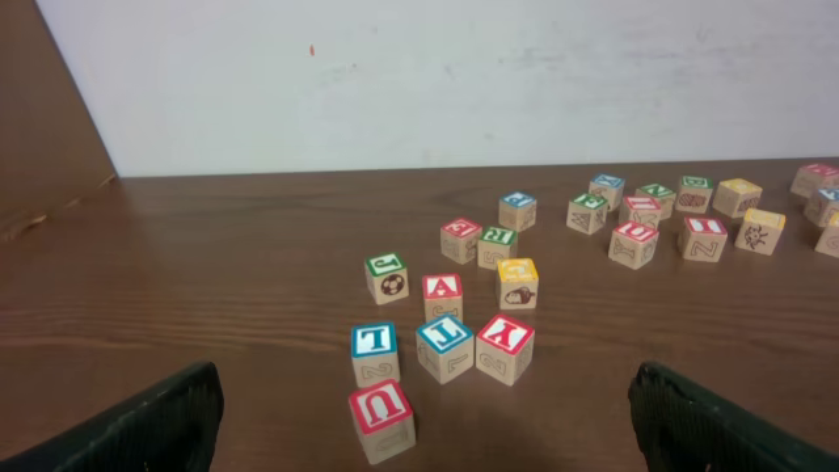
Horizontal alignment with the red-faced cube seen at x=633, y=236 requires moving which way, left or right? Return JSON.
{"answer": "right"}
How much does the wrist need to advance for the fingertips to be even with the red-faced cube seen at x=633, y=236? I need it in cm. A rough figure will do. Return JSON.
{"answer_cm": 27}
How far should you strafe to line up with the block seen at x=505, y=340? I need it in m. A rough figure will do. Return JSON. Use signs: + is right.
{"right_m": 0.06}
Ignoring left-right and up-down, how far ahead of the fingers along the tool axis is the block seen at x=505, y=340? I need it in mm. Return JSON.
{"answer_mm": 154}
